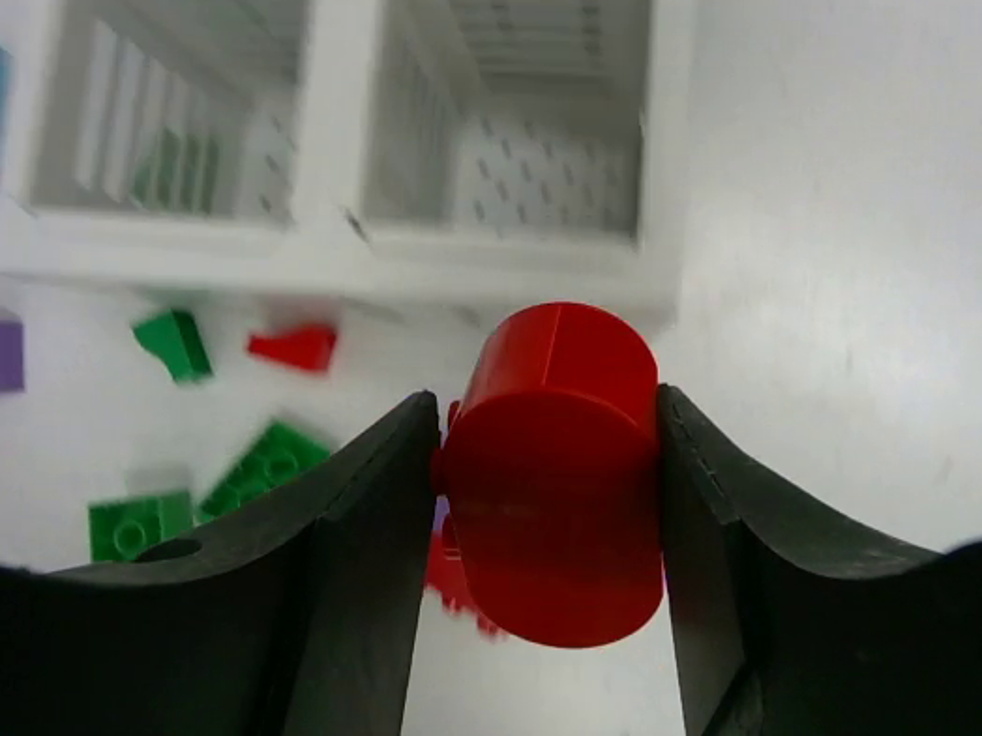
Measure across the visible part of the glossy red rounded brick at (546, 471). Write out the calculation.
Actual span ≈ 6.8 cm
Opposite edges: (546, 304), (546, 645)
Apparent span = 645 - 304 = 341 px
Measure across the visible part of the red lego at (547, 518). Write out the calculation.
Actual span ≈ 6.8 cm
Opposite edges: (540, 306), (552, 645)
Apparent span = √((552 - 540)² + (645 - 306)²) = 339 px
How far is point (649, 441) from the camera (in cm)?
12.3
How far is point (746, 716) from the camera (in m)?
0.070
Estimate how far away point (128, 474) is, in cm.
32.0
